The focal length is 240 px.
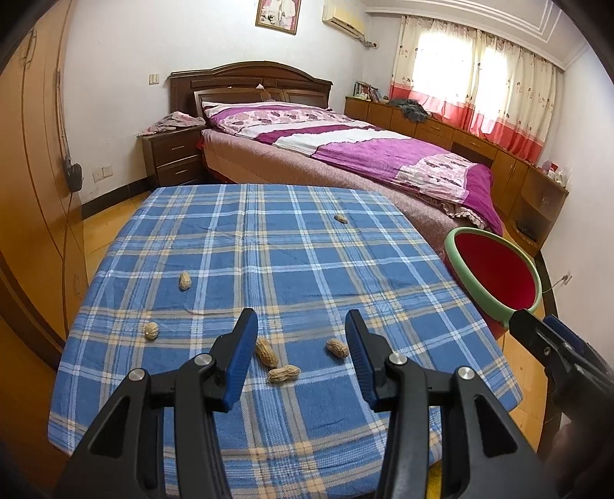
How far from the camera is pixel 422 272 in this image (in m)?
0.342

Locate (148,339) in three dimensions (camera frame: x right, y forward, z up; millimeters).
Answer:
(-168, 201, -92)

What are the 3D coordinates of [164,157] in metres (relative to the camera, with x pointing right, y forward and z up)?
(-0.996, 1.359, 0.686)

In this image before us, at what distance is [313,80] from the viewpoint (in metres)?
2.322

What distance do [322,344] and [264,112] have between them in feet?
6.643

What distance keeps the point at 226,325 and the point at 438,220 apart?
78.0 cm

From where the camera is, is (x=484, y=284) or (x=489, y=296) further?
(x=484, y=284)

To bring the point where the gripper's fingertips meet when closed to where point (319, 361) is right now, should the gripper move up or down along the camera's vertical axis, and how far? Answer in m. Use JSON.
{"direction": "down", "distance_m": 0.072}

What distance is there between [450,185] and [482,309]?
658 millimetres

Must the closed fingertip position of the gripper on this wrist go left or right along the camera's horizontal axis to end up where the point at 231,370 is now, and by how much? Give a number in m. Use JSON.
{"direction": "left", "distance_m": 0.025}

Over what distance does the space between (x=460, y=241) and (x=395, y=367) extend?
1.572 feet

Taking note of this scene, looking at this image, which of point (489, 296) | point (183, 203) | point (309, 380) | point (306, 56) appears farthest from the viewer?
point (306, 56)

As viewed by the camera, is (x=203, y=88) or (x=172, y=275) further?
(x=203, y=88)

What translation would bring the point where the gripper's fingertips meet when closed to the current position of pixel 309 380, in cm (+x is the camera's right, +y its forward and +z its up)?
(0.5, 6.9, -8.5)

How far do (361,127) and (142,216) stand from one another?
2.116 metres

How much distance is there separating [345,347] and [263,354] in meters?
0.080

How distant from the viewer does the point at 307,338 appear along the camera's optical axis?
0.237 meters

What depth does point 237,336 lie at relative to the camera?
0.303 feet

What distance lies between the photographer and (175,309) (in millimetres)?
239

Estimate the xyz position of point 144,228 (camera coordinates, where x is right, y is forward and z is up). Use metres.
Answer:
(-0.283, 0.347, 0.045)

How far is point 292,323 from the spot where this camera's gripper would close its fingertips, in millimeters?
126

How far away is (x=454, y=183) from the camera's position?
3.155ft

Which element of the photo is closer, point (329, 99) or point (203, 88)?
point (203, 88)

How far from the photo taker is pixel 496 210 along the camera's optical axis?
6.987 ft

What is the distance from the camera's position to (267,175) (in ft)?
3.961

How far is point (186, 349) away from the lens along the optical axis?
20.4cm

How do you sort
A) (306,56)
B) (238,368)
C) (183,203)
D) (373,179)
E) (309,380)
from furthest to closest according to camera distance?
(306,56) > (373,179) > (183,203) > (309,380) > (238,368)
